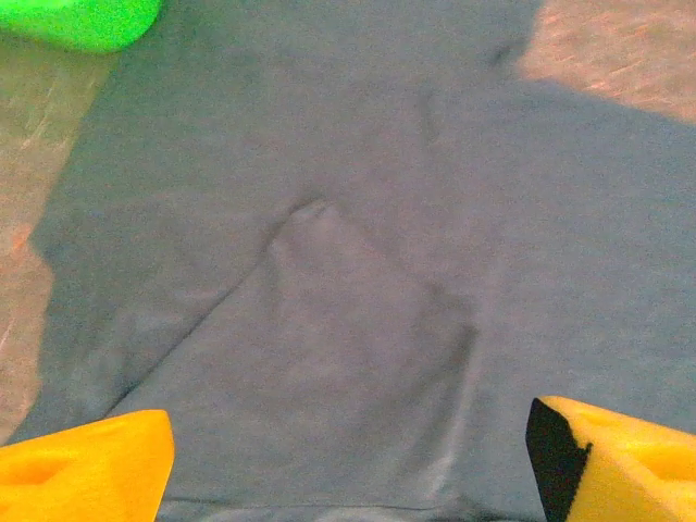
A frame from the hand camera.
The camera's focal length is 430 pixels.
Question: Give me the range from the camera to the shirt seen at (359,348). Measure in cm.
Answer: Roughly 25.4 centimeters from the viewpoint.

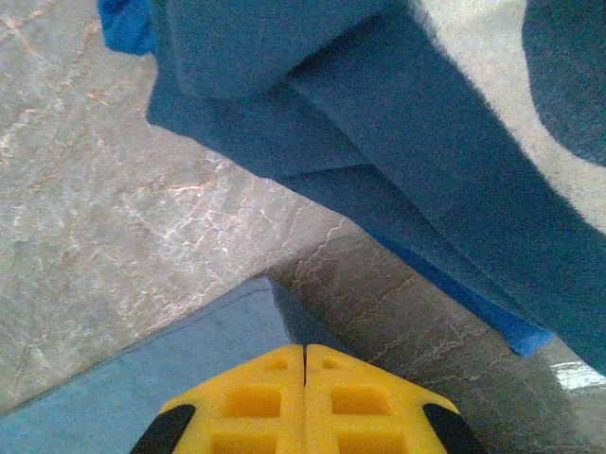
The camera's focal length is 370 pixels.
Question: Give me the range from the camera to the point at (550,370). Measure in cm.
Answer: Roughly 14.2 centimeters from the viewpoint.

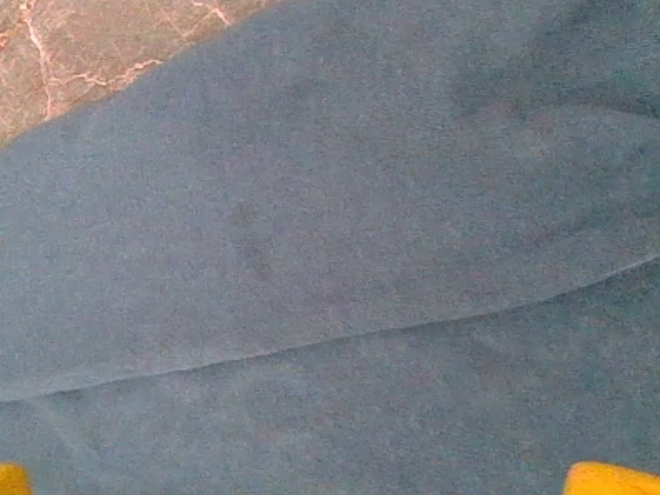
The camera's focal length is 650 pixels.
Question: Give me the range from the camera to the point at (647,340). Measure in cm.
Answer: Roughly 16.1 centimeters from the viewpoint.

